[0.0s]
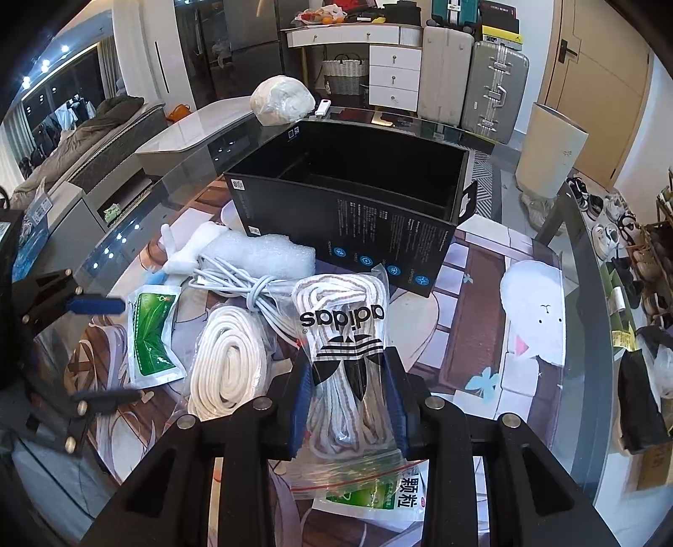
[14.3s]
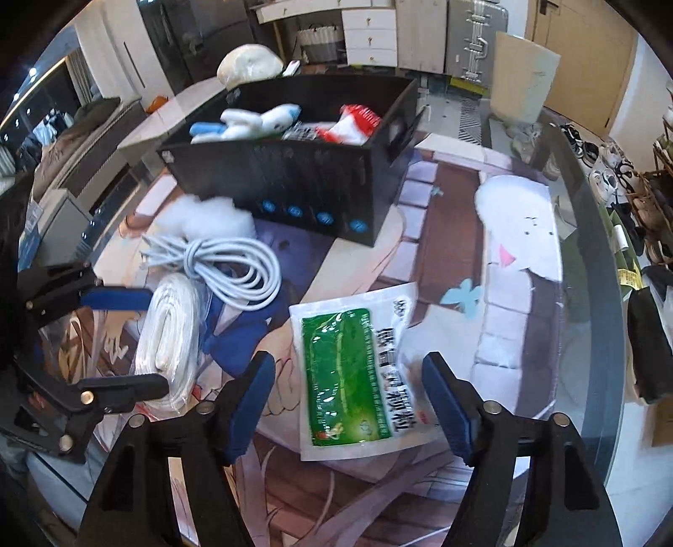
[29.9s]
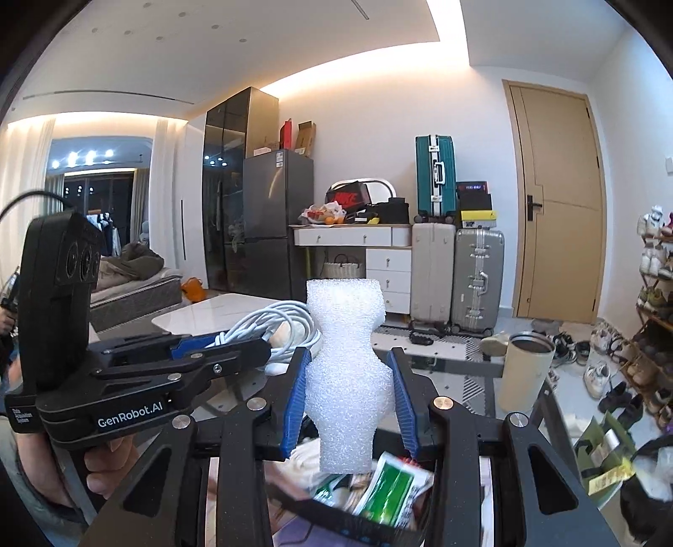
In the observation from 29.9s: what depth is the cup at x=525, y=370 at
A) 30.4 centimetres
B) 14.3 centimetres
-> A
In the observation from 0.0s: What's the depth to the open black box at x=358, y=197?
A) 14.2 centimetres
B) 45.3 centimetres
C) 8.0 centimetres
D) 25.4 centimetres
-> A
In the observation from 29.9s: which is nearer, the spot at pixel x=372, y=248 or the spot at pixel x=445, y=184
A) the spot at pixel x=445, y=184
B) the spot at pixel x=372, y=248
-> A
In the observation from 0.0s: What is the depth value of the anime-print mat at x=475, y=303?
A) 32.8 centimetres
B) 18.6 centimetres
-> B
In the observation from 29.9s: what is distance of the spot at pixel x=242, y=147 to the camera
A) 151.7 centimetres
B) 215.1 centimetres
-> B
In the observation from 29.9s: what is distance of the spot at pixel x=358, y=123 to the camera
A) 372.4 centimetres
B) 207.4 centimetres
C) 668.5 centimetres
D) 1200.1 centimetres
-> B
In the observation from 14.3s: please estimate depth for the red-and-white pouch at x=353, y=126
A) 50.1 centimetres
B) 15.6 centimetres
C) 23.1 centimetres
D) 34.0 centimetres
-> B
